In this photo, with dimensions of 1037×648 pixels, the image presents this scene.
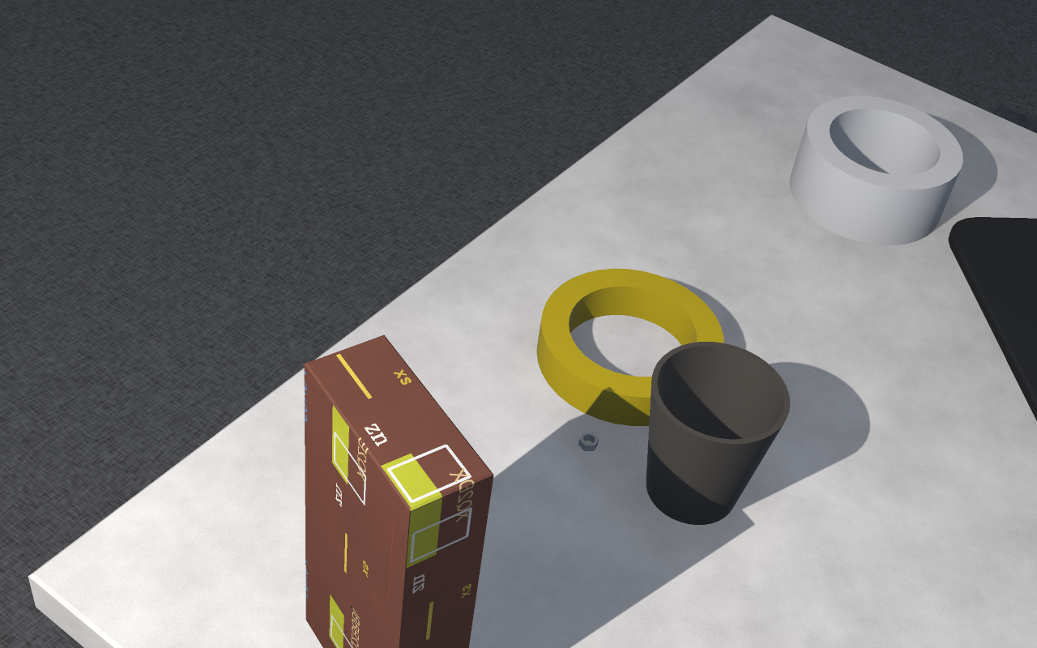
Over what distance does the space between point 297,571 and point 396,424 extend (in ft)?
0.633

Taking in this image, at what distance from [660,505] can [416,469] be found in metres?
0.256

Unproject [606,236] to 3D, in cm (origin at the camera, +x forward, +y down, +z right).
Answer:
(88.2, -5.7, 5.8)

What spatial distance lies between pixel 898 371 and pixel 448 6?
79.54 inches

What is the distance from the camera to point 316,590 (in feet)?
2.014

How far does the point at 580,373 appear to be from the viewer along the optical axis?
753 mm

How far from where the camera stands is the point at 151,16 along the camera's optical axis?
8.360ft

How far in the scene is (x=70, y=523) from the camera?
1690 millimetres

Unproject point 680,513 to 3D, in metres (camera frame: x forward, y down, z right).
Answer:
(0.709, 0.100, 0.086)

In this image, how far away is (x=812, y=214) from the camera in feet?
3.008

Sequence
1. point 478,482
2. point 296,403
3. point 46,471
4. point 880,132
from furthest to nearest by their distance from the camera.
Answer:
point 46,471, point 880,132, point 296,403, point 478,482

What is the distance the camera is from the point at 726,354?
704 mm

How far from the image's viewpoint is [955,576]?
70.8 centimetres

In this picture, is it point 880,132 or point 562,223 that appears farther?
point 880,132

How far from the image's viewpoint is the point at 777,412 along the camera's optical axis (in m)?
0.685

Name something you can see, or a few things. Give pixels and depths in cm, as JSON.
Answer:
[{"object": "cup", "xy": [716, 408], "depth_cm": 72.5}, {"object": "box", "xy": [388, 506], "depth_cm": 49.5}]

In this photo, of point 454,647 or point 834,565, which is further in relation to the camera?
point 834,565

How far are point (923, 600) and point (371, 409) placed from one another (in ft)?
1.125
